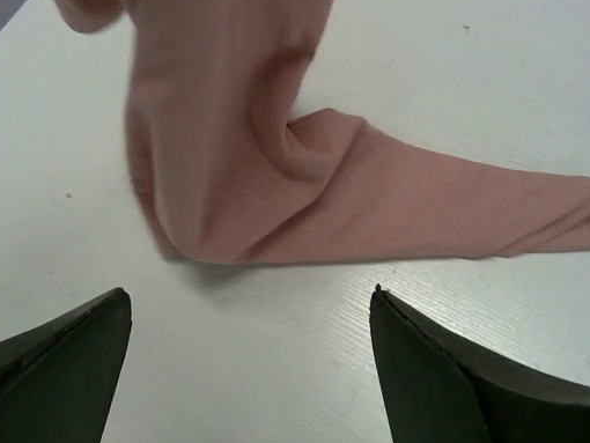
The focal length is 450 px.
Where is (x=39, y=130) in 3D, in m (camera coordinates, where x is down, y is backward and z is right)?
(-0.098, -0.474, -0.273)

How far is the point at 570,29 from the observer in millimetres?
413

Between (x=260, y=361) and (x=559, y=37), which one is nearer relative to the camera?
(x=260, y=361)

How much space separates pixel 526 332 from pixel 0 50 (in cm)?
62.9

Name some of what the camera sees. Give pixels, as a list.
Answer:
- table [361,325]

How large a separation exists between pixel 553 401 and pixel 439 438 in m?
0.034

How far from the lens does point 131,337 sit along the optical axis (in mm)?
365

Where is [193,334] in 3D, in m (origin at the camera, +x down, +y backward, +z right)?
(0.092, -0.358, -0.082)

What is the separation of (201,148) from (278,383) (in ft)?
0.603

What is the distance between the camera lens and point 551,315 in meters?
0.323

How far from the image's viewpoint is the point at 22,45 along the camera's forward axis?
1.746 ft

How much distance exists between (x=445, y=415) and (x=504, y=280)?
28.0 centimetres

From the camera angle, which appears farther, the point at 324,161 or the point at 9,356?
the point at 324,161

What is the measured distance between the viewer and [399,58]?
1.415 ft

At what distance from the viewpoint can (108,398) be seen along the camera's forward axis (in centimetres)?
12.3

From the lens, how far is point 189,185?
0.891ft

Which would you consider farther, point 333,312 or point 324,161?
point 324,161

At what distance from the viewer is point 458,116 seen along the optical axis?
398mm
